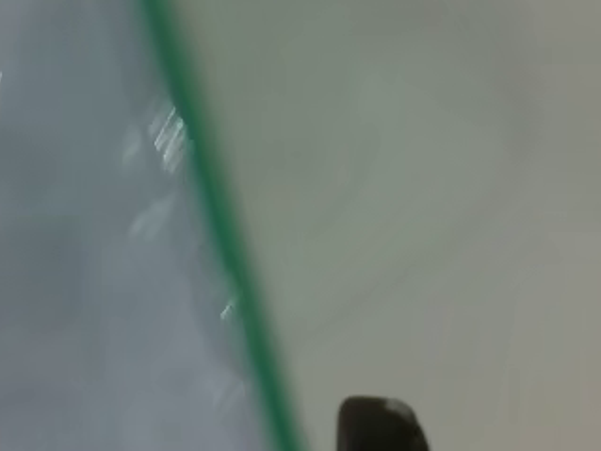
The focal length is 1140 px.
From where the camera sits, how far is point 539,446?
423 mm

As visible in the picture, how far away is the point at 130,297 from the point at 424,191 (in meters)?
0.120

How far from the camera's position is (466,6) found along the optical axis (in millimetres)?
471

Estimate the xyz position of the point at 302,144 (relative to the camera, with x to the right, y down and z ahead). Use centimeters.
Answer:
(0.1, -3.2, 45.4)

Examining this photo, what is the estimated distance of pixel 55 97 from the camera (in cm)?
45.8

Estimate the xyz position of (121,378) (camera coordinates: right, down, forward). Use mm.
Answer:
(-67, 57, 427)

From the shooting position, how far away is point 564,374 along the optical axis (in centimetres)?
43.1

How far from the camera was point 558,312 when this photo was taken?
43.7 centimetres

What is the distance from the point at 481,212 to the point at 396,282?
43 mm

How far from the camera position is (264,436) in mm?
422

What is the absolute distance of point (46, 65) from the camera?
1.516 feet

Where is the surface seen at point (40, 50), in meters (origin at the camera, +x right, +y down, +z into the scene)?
(-0.107, -0.073, 0.464)

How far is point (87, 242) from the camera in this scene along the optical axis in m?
0.441

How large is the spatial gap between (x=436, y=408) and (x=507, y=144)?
0.348 ft

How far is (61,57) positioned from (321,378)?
0.549 ft

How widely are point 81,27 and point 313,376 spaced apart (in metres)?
0.172

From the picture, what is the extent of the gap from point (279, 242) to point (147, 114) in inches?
2.96

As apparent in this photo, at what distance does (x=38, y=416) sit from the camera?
0.422m
